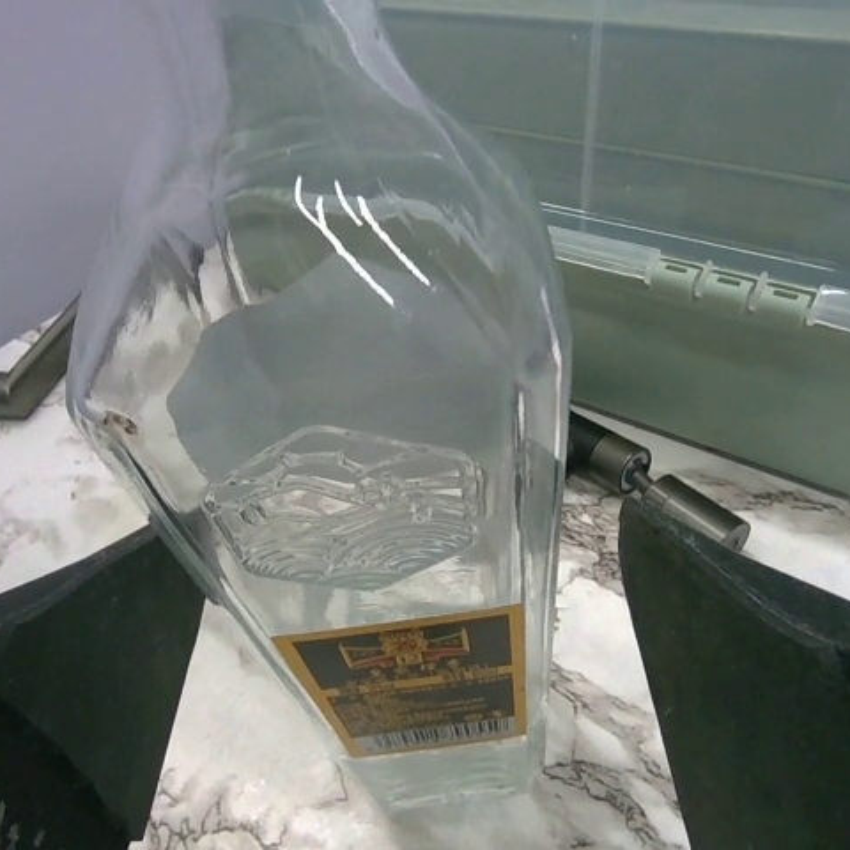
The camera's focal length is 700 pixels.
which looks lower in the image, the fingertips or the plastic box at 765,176 the fingertips
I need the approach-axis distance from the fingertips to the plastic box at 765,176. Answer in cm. 13.7 cm
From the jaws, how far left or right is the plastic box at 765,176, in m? right 0.119 m
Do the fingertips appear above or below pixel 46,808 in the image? above
